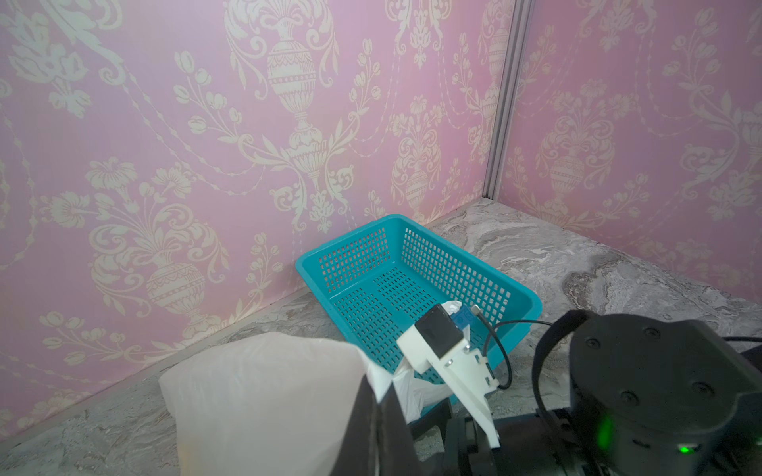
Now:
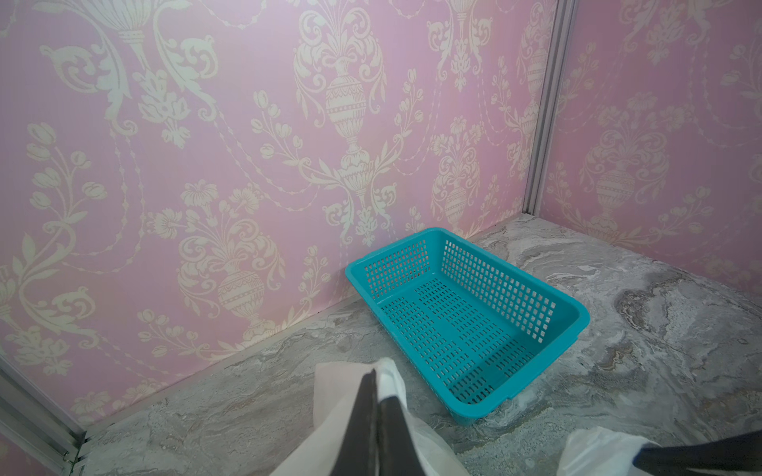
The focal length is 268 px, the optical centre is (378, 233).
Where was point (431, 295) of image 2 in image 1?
[390, 282]
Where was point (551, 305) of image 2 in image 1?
[506, 294]
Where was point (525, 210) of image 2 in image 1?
[485, 194]
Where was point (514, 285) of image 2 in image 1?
[472, 274]
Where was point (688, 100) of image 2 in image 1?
[634, 89]
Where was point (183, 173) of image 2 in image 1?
[86, 149]
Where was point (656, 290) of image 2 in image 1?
[598, 272]
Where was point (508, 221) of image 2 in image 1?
[468, 206]
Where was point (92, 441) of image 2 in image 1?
out of view
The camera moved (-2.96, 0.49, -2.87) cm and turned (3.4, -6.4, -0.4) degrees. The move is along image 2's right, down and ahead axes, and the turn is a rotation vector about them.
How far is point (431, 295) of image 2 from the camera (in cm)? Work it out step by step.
In image 1: (390, 282)
Lens distortion: small
Corrected for the turn = (390, 282) rotated by (-3.4, 6.4, 0.4) degrees = (420, 300)
Shift in x = 420 - 431 = -11 px
Pixels from centre = 420 - 378 = 42 px
Depth = (focal length * move right - pixels from centre * move ahead) / shift = (268 * (-2.96) - 42 * (-2.87)) / (-11) = (-793.28 - (-120.54)) / (-11) = -672.74 / (-11) = 61.2 cm
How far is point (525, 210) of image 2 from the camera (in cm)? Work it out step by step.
In image 1: (485, 194)
Lens distortion: small
Corrected for the turn = (485, 194) rotated by (-3.4, 6.4, 0.4) degrees = (521, 209)
Shift in x = 521 - 525 = -4 px, too small to triangulate
Depth ≈ 90.2 cm
